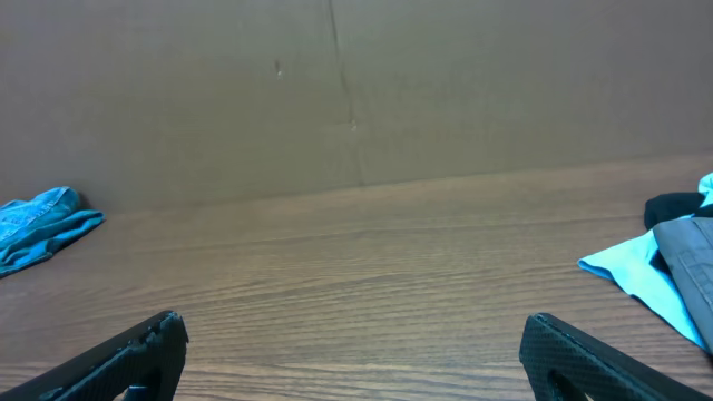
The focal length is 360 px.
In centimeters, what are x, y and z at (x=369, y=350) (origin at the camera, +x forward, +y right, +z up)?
(31.7, 1.4, -13.3)

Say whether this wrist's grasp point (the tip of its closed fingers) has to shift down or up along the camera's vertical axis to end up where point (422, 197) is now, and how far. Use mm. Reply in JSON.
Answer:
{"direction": "up", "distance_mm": 37}

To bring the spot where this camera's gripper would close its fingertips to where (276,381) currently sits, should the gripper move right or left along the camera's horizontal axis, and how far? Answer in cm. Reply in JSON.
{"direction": "left", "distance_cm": 6.5}

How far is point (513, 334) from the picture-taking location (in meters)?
0.303

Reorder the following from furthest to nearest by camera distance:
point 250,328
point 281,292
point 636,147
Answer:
point 636,147 → point 281,292 → point 250,328

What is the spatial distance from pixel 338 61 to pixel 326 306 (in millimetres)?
365

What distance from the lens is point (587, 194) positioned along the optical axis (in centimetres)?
48.1

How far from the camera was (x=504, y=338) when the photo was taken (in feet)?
0.988

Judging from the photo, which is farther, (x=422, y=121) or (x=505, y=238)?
(x=422, y=121)

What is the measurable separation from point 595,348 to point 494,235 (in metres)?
0.386

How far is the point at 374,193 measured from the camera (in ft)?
1.999

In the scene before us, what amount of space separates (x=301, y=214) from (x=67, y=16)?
489mm

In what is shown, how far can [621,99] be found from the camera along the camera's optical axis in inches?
20.57

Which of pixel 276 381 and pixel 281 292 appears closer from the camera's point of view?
pixel 276 381

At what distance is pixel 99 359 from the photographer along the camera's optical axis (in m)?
0.066

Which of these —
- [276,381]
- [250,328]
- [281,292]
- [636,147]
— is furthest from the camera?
[636,147]

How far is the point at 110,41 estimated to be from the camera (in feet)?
1.906

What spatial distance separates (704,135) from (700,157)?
38 mm

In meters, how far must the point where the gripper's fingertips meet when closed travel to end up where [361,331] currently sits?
0.260

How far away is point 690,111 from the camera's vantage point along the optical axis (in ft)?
1.696

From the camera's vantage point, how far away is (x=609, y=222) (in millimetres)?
416

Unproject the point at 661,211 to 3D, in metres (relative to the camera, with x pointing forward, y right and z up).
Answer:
(0.405, 0.349, -0.014)

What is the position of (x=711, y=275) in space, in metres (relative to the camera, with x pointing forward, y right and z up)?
(0.283, 0.283, -0.061)

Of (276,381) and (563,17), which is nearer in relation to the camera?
(276,381)

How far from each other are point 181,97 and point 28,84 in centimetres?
28.9

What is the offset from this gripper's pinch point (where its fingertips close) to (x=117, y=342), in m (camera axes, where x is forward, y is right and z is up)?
(-0.022, -0.047, 0.006)

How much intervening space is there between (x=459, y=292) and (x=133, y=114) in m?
0.618
